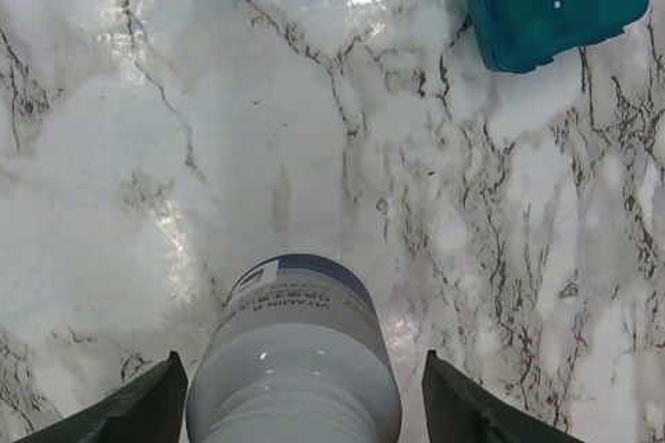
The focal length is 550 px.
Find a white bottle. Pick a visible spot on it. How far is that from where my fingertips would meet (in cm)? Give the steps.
Where the fingertips would meet: at (302, 375), depth: about 14.9 cm
White bottle: at (295, 400), depth: about 10.2 cm
Ahead = object depth - fingertip depth = 10.2 - 14.9 = -4.7 cm
Right of the fingertips: about 0.1 cm
Down from the fingertips: about -0.1 cm
Straight-line distance = sqrt(ahead^2 + right^2 + down^2) = sqrt((-4.7)^2 + 0.1^2 + (-0.1)^2) = 4.7 cm
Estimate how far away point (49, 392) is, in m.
0.193
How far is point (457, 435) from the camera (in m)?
0.111
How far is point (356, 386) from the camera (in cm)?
11.4
